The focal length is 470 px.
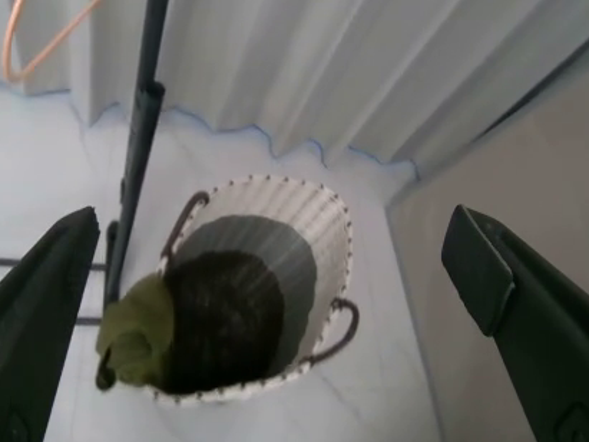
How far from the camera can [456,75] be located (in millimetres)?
1356

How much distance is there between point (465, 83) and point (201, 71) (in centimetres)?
74.9

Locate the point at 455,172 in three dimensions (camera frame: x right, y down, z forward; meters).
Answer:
(0.464, -0.139, 1.432)

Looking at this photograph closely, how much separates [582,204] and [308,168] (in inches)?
30.49

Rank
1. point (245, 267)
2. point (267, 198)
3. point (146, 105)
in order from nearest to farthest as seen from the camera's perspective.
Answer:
point (146, 105) < point (267, 198) < point (245, 267)

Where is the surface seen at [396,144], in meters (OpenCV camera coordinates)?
(0.333, -0.254, 1.610)

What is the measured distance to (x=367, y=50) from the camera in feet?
4.074

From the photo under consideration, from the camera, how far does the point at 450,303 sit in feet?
4.509

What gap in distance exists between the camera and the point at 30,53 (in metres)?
1.171

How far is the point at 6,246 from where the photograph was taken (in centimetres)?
108.1

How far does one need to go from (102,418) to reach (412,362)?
34.48 inches

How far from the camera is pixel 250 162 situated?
4.923ft

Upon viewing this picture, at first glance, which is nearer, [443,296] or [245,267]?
[245,267]

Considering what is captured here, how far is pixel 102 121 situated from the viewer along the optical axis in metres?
1.355

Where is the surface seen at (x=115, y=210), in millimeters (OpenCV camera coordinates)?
(-497, -30, 1243)

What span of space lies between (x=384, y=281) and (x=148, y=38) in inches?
45.77

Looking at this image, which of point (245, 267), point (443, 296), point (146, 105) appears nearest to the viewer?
point (146, 105)

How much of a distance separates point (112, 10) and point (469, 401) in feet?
4.371

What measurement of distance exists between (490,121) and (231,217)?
0.949 m

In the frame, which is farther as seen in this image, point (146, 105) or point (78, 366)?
point (78, 366)

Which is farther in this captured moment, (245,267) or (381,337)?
(381,337)

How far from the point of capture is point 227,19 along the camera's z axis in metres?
1.149

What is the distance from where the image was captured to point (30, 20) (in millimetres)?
1100
